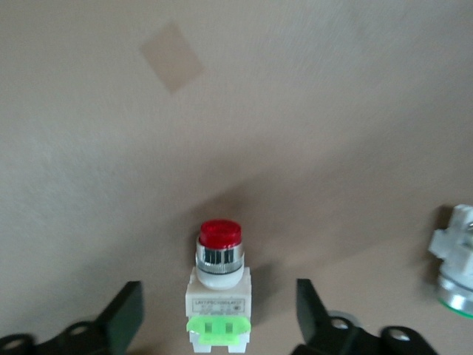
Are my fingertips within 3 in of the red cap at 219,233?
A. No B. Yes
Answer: B
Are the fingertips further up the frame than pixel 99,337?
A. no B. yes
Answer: B
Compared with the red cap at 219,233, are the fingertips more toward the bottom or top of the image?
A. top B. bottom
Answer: B
